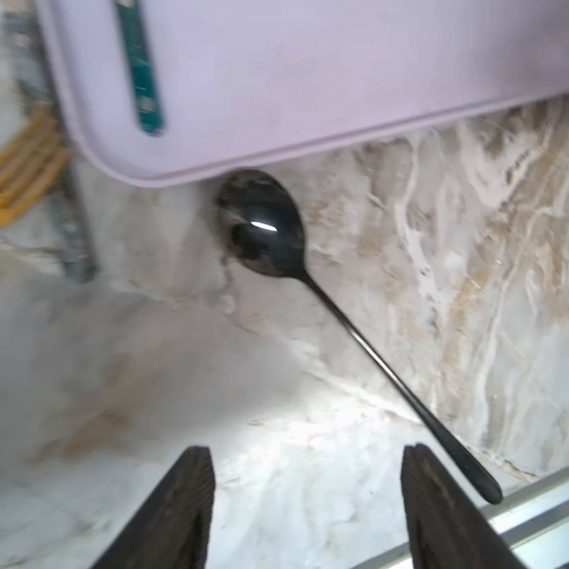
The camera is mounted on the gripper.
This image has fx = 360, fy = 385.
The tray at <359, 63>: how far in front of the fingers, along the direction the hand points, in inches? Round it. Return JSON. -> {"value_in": 6}
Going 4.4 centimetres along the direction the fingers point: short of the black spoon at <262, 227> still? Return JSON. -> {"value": true}
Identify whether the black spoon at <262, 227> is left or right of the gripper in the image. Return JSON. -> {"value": "left"}
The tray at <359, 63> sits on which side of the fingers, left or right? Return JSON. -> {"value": "right"}
